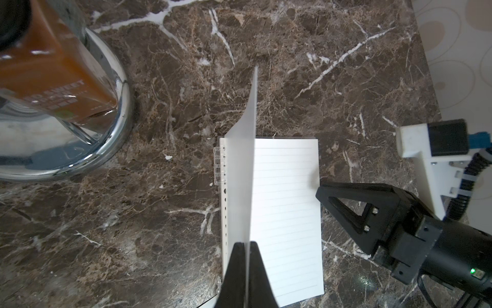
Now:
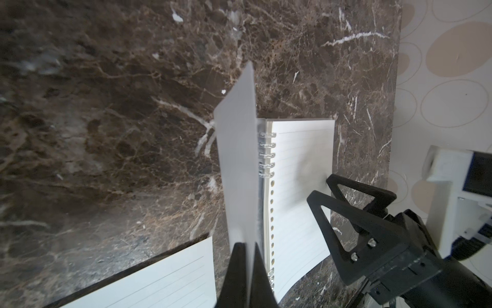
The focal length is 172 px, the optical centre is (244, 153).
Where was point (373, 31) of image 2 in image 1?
[364, 39]
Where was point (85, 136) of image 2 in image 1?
[135, 249]
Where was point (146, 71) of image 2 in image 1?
[158, 198]
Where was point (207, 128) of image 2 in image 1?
[205, 214]
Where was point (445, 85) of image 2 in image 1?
out of view
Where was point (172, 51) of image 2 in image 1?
[170, 178]
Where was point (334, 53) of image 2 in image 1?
[314, 94]
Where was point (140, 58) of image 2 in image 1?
[153, 193]
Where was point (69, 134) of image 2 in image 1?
[128, 250]
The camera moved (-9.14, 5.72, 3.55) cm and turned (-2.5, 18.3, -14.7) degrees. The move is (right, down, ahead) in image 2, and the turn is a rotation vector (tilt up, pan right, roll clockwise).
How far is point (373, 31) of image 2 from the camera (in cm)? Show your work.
Same point in image 1: (364, 39)
Lens distortion: small, but non-square pixels can throw off triangulation
Estimated depth ≈ 32.3 cm
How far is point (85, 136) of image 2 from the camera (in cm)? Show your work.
Same point in image 1: (135, 249)
Lens distortion: small, but non-square pixels can throw off triangulation
Estimated depth ≈ 10.0 cm
